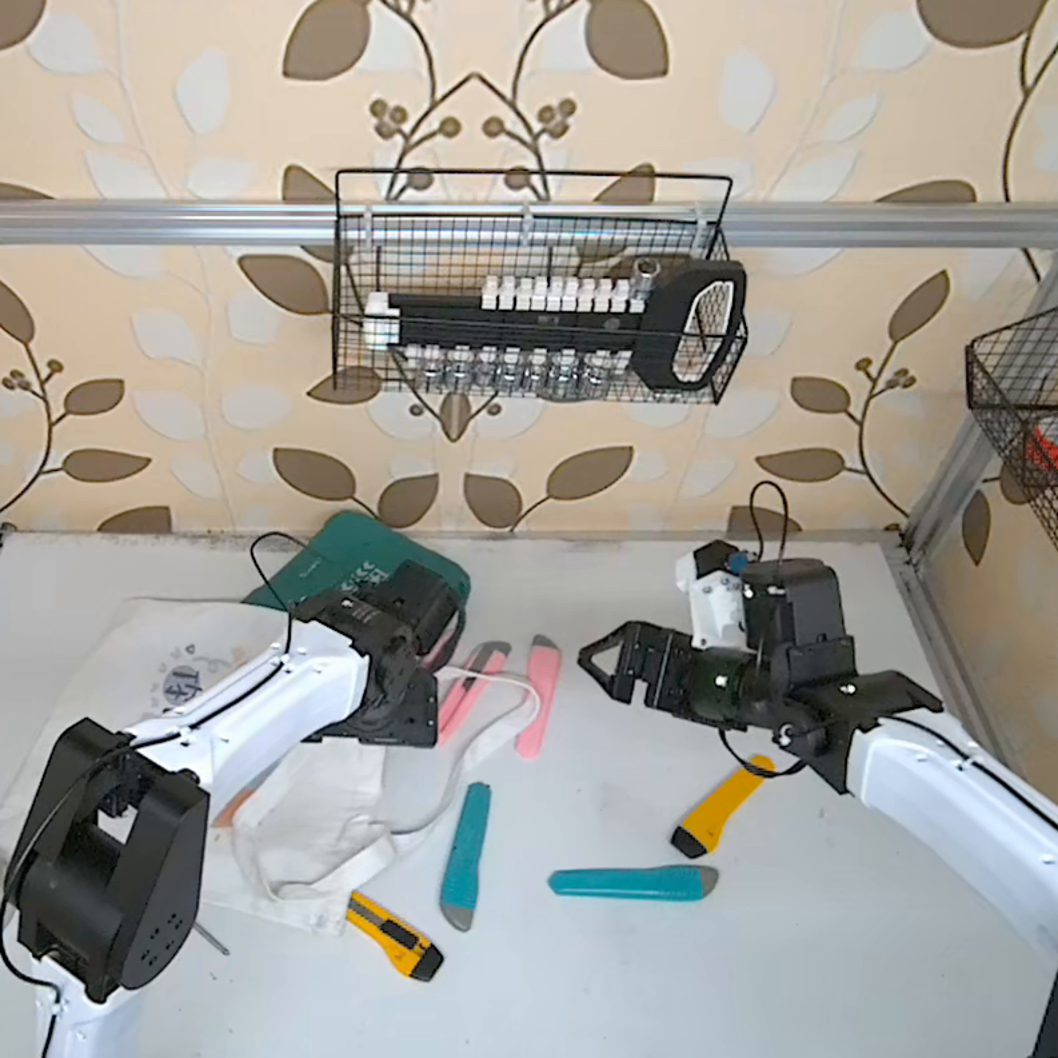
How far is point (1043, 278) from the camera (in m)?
0.994
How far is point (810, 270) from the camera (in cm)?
99.0
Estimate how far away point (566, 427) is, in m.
1.138
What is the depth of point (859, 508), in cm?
123.0
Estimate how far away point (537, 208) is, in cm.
92.5
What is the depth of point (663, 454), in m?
1.172
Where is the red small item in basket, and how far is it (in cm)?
(1055, 440), 89.3 cm
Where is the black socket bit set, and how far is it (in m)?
(679, 323), 0.851 m
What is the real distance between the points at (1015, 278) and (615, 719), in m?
0.601
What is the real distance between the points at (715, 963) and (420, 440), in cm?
64.0
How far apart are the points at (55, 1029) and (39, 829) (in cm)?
13.0
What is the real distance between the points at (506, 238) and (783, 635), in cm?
47.6
